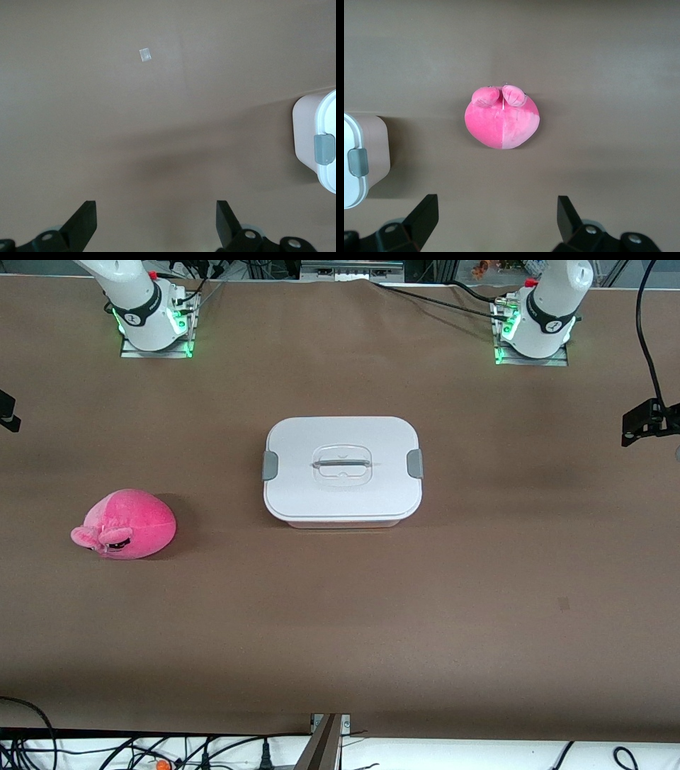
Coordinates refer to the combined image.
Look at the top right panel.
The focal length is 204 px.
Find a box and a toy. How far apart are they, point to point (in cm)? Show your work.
Box: at (373, 141), depth ≈ 51.0 cm
Toy: at (503, 118), depth ≈ 45.2 cm
Offset across the image ≈ 33.8 cm
Depth offset = 51.0 - 45.2 = 5.8 cm
Straight-line distance = √(offset across the image² + depth offset²) = √(33.8² + 5.8²) = 34.3 cm
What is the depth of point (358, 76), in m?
0.584
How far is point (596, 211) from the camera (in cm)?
62.4
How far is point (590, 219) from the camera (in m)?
0.628
